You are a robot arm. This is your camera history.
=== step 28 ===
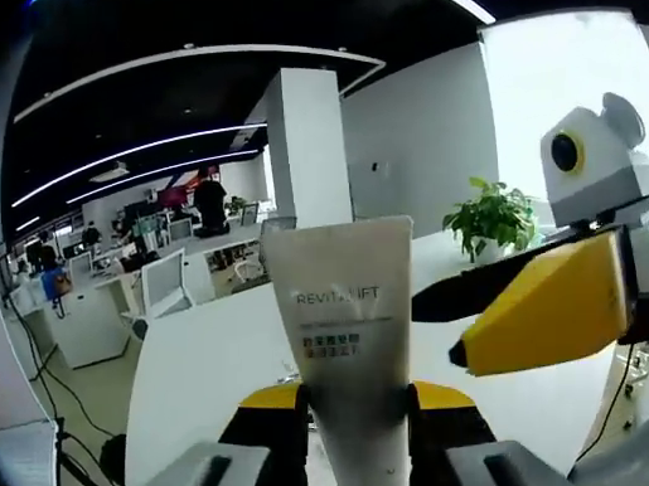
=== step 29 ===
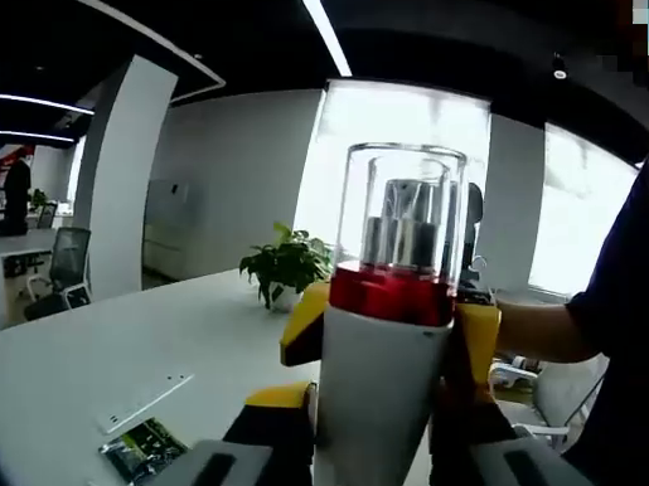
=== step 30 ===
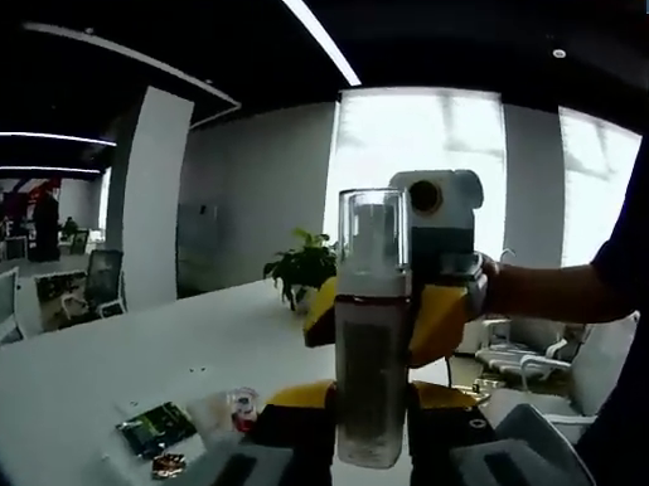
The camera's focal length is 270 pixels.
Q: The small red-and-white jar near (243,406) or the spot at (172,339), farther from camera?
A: The spot at (172,339)
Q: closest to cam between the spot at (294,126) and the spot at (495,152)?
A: The spot at (495,152)
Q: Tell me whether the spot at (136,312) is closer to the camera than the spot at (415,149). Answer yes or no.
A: Yes
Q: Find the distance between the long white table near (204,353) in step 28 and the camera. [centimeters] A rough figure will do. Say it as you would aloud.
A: Sixty-seven centimetres
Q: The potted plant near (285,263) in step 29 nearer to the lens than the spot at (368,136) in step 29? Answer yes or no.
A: Yes
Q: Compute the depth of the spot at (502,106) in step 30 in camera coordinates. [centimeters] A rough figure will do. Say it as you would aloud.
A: One hundred ninety-three centimetres
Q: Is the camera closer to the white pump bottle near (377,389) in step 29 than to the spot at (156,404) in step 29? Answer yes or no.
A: Yes
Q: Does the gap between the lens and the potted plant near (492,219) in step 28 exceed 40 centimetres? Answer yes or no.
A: Yes
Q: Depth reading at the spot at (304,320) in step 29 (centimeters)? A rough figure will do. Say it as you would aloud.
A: Nine centimetres
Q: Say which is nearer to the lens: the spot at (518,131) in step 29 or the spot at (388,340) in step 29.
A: The spot at (388,340) in step 29
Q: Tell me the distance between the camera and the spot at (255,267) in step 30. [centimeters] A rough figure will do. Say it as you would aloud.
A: Three hundred six centimetres
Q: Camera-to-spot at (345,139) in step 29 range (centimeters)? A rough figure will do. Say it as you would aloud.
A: Two hundred fifty-five centimetres
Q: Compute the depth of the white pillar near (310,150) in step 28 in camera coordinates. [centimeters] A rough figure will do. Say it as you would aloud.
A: Two hundred ninety-one centimetres
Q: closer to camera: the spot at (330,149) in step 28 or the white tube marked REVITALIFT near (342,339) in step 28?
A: The white tube marked REVITALIFT near (342,339) in step 28
